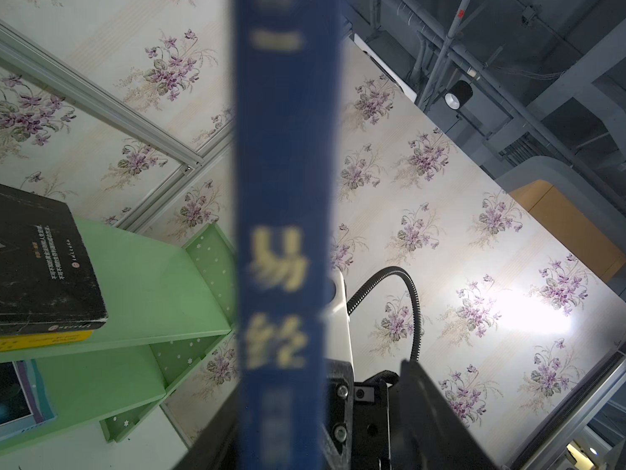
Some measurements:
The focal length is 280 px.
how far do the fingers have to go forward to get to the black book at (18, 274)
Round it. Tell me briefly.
The gripper's remaining advance to be level with the black book at (18, 274) is 5 in.
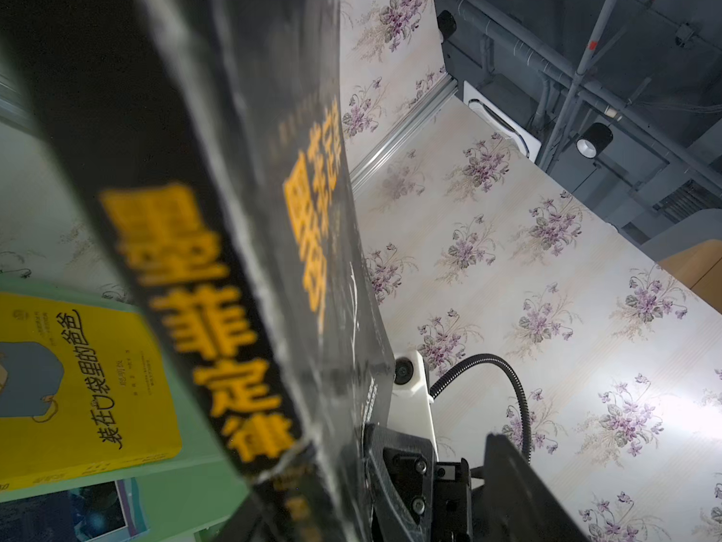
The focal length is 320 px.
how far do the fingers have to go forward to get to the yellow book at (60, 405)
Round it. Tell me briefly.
The gripper's remaining advance to be level with the yellow book at (60, 405) is 4 in.
